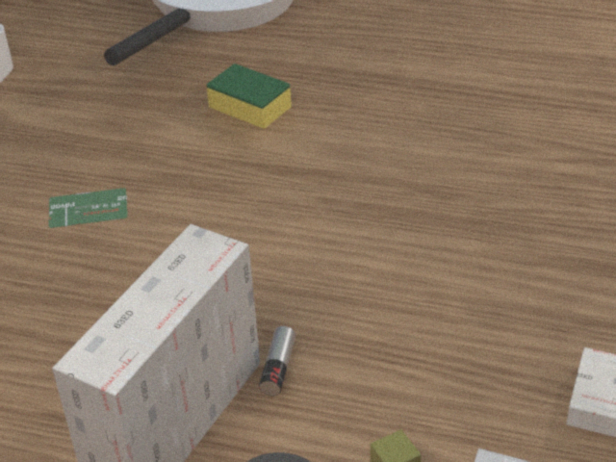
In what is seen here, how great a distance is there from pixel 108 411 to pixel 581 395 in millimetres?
414

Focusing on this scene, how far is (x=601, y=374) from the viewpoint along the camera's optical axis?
1010 mm

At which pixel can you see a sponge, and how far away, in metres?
[249,95], 1.349 metres

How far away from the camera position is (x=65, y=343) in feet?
3.605

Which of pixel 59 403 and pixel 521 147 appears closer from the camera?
pixel 59 403

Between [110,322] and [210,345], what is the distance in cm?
9.8

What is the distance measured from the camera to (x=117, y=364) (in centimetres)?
86.8

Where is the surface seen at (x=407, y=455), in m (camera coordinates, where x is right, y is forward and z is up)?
(0.083, 0.942, -0.187)

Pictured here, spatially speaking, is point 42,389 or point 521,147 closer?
point 42,389

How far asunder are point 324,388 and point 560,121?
0.500 meters

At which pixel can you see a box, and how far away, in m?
[164, 355], 0.894 m

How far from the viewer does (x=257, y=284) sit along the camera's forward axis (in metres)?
1.152

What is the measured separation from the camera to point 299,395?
1.038 m

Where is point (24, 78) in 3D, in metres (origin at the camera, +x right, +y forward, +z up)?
(-0.367, 1.462, 0.197)

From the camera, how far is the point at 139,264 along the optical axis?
118.2 cm

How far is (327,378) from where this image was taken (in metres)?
1.051

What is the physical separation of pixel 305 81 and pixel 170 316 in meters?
0.596

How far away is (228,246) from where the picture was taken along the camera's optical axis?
0.967m

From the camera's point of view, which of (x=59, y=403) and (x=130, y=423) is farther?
(x=59, y=403)
